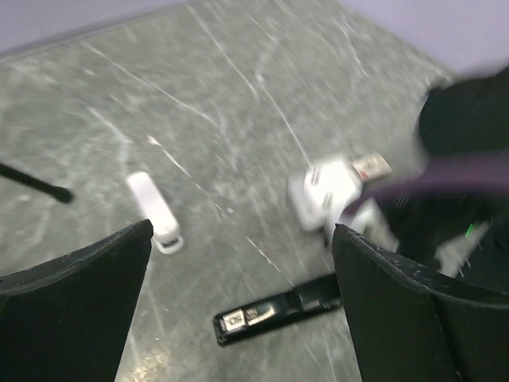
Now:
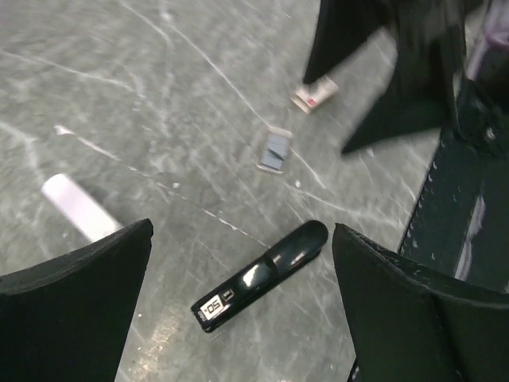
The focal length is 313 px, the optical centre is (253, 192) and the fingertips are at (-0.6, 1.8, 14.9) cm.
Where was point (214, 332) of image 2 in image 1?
[226, 348]
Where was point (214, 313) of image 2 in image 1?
[235, 326]
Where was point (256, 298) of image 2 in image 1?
[272, 329]
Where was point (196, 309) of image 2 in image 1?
[220, 318]
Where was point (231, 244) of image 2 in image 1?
[262, 274]
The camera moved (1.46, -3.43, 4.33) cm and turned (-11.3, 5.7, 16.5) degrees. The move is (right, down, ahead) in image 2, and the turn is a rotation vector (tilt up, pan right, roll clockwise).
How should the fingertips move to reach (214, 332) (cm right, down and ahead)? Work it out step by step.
In image 1: (226, 348)
Lens distortion: small
Without the rotation = (226, 348) rotated by (11.3, -5.7, -16.5) degrees = (232, 284)
Parallax in y = 284 - 332 = -48 px
Pixels from centre = 284 - 192 = 92 px
Depth = (focal length * move down - pixels from centre * move ahead) / parallax = (313 * (-3.43) - 92 * 4.33) / (-48) = (-1073.59 - 398.36) / (-48) = -1471.95 / (-48) = 30.7 cm
Right of the camera = (x - centre x) * depth / focal length = (214 - 253) * 30.7 / 313 = -3.8 cm
Down from the camera = (y - centre y) * depth / focal length = (332 - 192) * 30.7 / 313 = 13.7 cm
From the fingertips = (right, down, depth) - fingertips = (-3.8, 13.7, 30.7) - (-0.6, 1.8, 14.9) = (-3.2, 11.9, 15.8) cm
Would closing now pinch that exact spot? no
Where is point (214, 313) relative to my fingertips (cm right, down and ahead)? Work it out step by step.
In image 1: (235, 326)
Lens distortion: small
Without the rotation = (235, 326) rotated by (11.3, -5.7, -16.5) degrees = (234, 263)
Parallax in y = 263 - 313 = -50 px
Pixels from centre = 263 - 192 = 71 px
Depth = (focal length * move down - pixels from centre * move ahead) / parallax = (313 * (-3.43) - 71 * 4.33) / (-50) = (-1073.59 - 307.43) / (-50) = -1381.02 / (-50) = 27.6 cm
Right of the camera = (x - centre x) * depth / focal length = (214 - 253) * 27.6 / 313 = -3.4 cm
Down from the camera = (y - centre y) * depth / focal length = (313 - 192) * 27.6 / 313 = 10.7 cm
From the fingertips = (right, down, depth) - fingertips = (-3.4, 10.7, 27.6) - (-0.6, 1.8, 14.9) = (-2.8, 8.9, 12.7) cm
Would closing now pinch that exact spot? no
